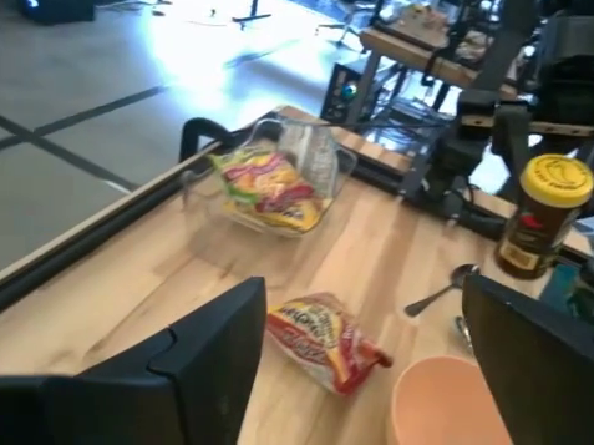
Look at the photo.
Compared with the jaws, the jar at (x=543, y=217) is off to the right.
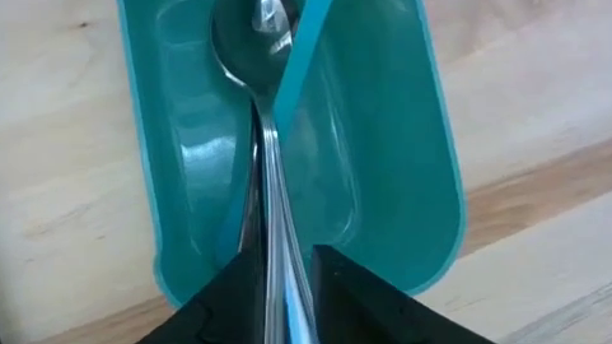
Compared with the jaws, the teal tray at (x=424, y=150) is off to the right.
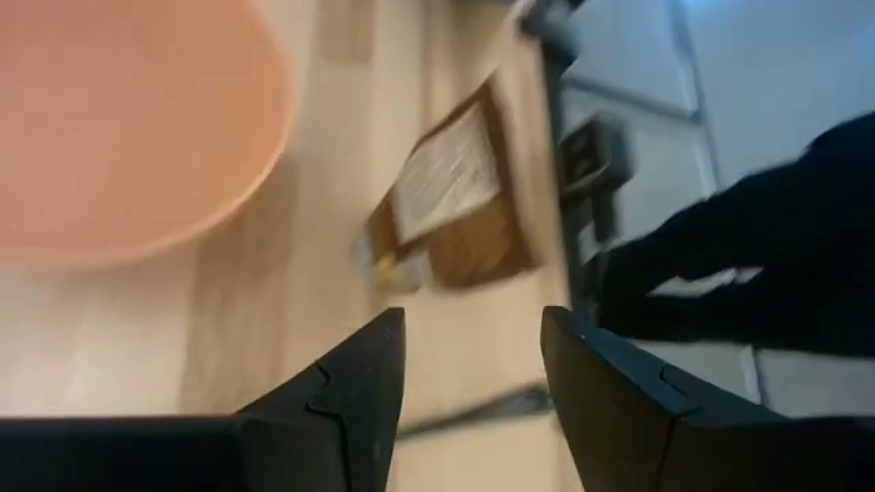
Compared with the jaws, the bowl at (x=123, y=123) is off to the left.
